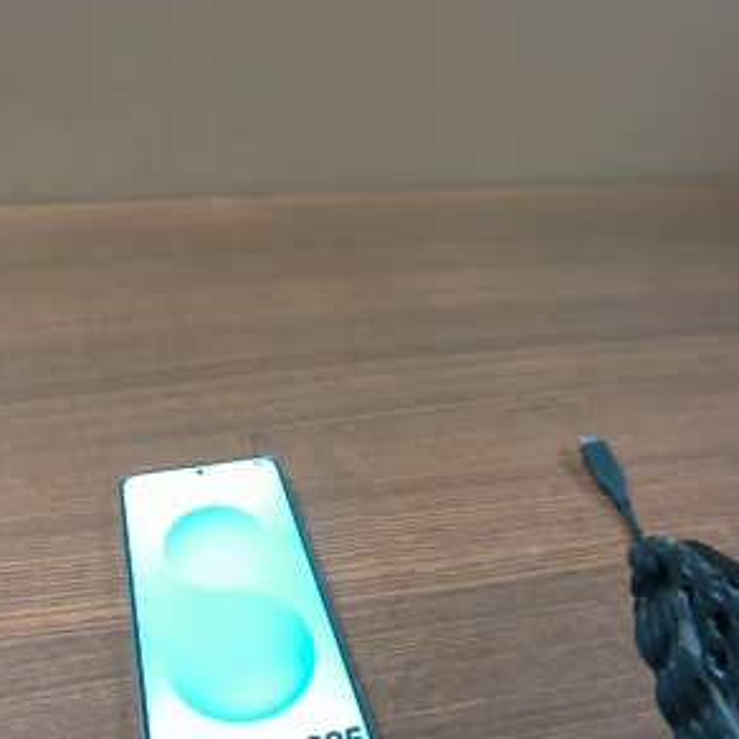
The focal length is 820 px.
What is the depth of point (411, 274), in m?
0.53
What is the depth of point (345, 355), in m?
0.45
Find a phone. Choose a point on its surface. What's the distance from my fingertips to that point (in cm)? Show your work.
Where the fingertips would meet: pixel (266, 576), depth: about 9.5 cm
Phone: pixel (236, 636), depth: about 28.2 cm
Forward = object depth - fingertip depth = 28.2 - 9.5 = 18.7 cm
Right of the fingertips: about -1.2 cm
Down from the fingertips: about 8.7 cm
Total distance = sqrt(forward^2 + right^2 + down^2) = sqrt(18.7^2 + (-1.2)^2 + 8.7^2) = 20.7 cm
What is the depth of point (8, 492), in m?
0.35
